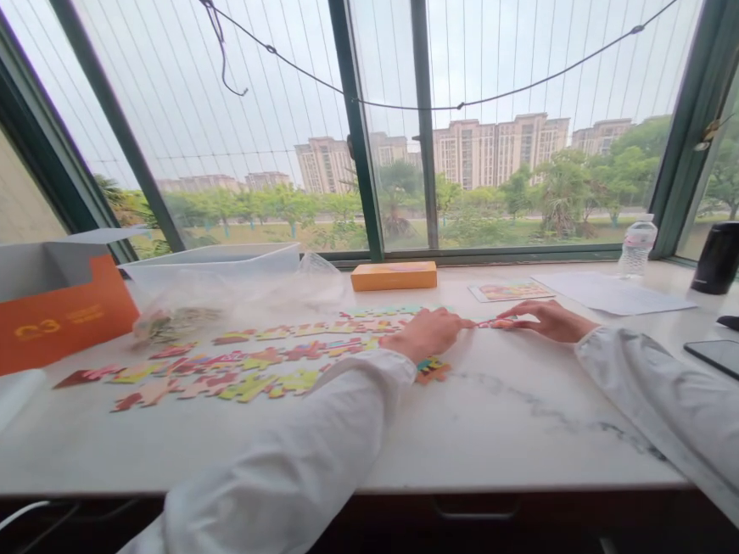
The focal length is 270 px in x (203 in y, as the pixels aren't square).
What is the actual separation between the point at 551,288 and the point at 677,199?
0.63 m

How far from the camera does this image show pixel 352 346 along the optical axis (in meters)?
0.47

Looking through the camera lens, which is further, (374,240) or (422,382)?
(374,240)

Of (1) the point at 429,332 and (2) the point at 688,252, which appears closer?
(1) the point at 429,332

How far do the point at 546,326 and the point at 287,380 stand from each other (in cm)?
38.8

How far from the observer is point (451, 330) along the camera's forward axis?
384mm

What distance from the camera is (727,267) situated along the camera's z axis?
425mm

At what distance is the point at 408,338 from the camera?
1.151 feet

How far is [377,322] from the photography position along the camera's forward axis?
0.54 meters

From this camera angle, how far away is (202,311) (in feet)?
2.11

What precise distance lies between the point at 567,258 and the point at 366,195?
2.437 ft

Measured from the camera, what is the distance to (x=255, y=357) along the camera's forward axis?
0.48 metres

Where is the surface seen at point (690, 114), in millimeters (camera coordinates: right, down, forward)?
(868, -594, 534)

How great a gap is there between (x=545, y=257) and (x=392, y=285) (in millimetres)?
584

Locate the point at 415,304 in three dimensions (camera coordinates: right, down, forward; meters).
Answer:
(0.107, 0.083, 0.608)

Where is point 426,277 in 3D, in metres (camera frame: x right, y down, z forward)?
(0.151, 0.003, 0.685)

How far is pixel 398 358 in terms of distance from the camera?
1.023 feet

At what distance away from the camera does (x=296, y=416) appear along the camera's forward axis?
0.27 m

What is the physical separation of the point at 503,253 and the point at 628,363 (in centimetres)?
69.6

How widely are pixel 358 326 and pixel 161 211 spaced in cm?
97.8
